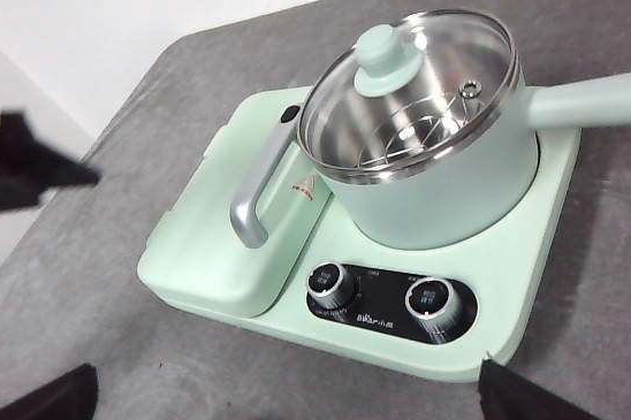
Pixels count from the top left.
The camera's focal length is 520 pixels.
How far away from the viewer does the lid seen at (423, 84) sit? Estimated at 14 in.
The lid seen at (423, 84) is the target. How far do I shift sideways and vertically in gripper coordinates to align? It's 4 in right and 2 in up in the gripper's frame.
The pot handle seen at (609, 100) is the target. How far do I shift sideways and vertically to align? 7 in right and 2 in up, roughly.
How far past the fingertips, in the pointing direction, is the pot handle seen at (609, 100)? Looks like 8 in.
